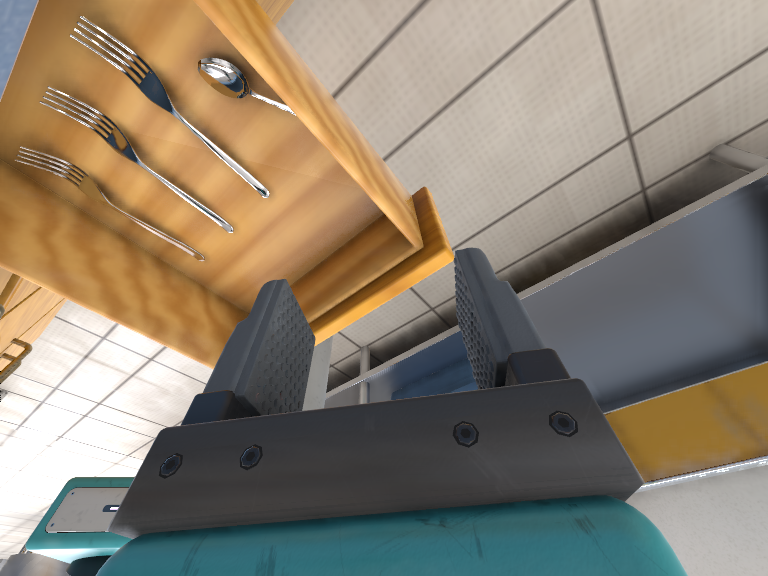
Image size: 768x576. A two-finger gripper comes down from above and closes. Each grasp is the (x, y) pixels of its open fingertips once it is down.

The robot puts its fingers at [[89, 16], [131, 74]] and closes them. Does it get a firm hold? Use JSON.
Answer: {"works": false, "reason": "slips"}

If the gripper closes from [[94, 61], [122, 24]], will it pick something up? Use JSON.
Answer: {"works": true}

